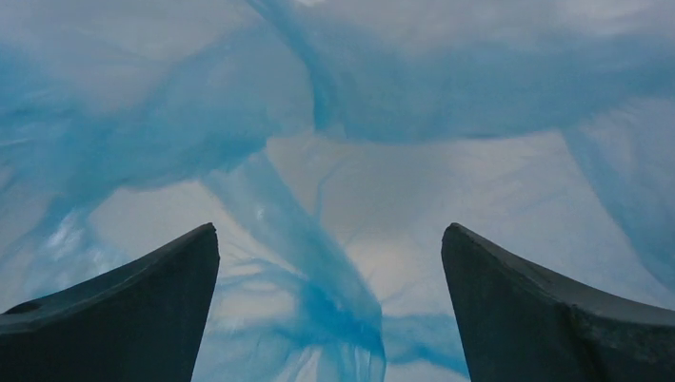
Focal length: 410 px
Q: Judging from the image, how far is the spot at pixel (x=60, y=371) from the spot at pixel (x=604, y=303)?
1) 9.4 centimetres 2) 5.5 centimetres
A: 1
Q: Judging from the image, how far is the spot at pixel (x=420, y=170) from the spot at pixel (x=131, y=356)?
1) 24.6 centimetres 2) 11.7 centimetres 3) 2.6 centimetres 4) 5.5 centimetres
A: 1
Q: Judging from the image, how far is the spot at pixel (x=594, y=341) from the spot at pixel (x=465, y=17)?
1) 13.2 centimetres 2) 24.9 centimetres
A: 2
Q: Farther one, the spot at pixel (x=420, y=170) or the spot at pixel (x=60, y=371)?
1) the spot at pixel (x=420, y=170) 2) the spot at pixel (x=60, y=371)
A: 1
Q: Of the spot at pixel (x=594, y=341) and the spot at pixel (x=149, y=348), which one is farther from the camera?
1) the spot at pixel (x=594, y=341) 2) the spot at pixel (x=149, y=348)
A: 2
